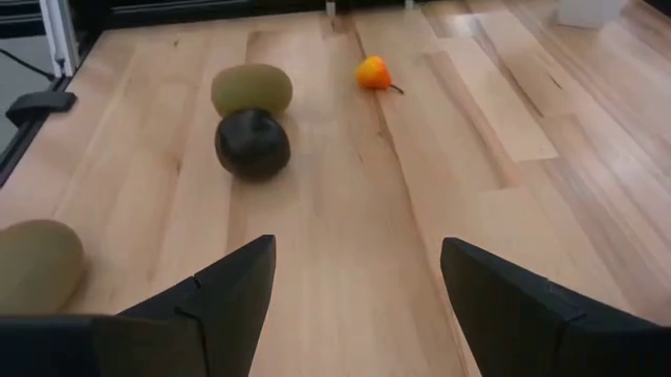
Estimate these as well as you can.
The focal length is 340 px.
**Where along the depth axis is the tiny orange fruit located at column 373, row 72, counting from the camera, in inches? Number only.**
13.1

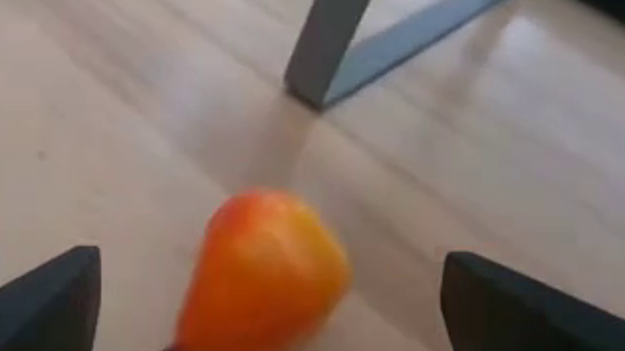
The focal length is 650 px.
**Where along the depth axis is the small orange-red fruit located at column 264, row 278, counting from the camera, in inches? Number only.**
4.6

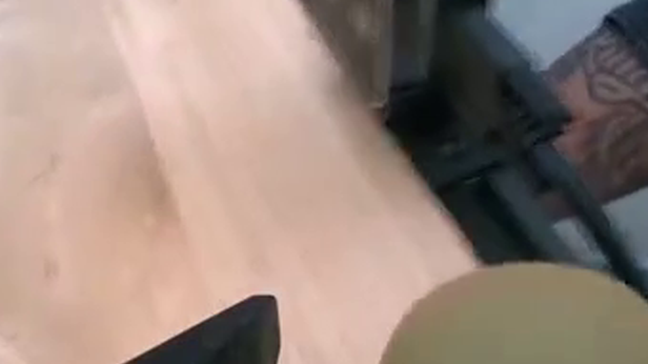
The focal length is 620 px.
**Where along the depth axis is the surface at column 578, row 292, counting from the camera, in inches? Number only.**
3.3

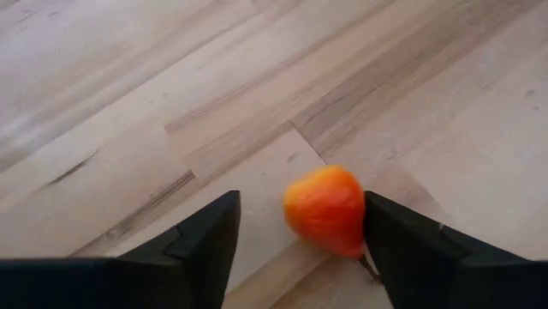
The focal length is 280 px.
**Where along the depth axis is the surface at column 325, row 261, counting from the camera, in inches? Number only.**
4.4

